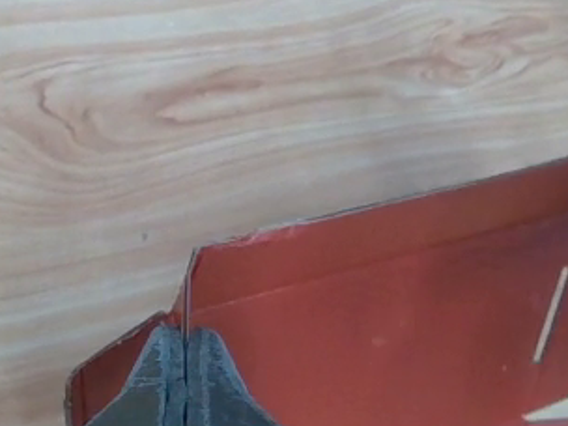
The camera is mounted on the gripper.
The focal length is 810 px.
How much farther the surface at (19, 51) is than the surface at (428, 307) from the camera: 4.3 inches.
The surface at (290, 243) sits 6.3 inches from the camera.
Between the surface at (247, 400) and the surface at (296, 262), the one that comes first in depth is the surface at (247, 400).
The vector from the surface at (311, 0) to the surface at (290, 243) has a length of 8.6 inches.
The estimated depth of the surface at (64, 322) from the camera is 10.4 inches.
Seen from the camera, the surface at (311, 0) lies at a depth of 13.9 inches.
